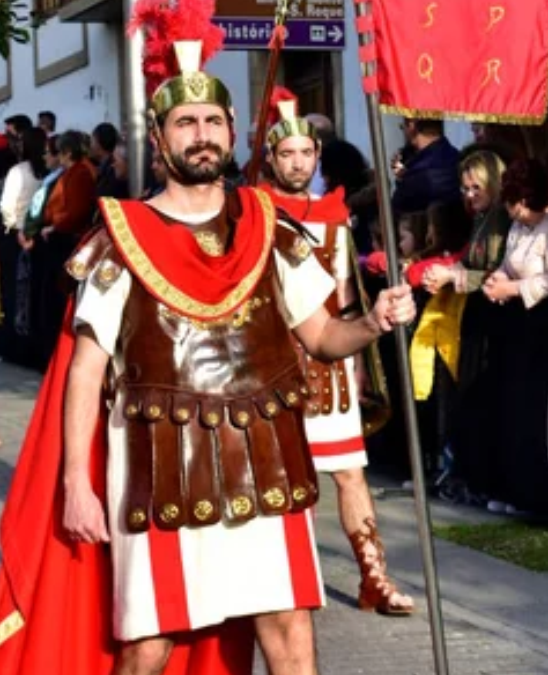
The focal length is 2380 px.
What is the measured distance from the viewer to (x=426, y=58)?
232 inches

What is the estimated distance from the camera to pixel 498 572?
9709 millimetres

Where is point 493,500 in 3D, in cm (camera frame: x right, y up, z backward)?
(104, -77, -1136)

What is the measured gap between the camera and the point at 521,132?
1441 cm

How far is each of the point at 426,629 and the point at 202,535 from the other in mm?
3239

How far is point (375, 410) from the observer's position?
9308 millimetres

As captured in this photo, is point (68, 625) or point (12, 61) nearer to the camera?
point (68, 625)

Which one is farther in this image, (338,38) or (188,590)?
(338,38)

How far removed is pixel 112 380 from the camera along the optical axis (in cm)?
562

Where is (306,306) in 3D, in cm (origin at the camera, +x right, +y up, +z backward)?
(8, 7, -572)

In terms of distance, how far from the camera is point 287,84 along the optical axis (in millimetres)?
20060

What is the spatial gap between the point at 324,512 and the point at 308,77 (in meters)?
8.33

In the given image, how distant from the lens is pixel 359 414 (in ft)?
30.2

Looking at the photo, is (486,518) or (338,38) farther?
(338,38)

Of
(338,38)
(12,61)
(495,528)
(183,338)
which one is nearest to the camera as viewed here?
(183,338)

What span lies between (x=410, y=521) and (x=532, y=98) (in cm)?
340

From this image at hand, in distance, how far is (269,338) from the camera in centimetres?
554

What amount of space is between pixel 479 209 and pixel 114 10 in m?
12.0

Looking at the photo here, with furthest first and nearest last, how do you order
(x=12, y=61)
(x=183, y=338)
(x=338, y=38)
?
(x=12, y=61) > (x=338, y=38) > (x=183, y=338)

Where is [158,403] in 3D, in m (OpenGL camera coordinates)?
(-0.26, -0.15, -5.44)

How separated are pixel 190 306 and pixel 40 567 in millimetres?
801

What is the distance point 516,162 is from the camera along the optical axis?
11.0 meters

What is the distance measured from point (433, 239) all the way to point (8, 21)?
14.2 meters
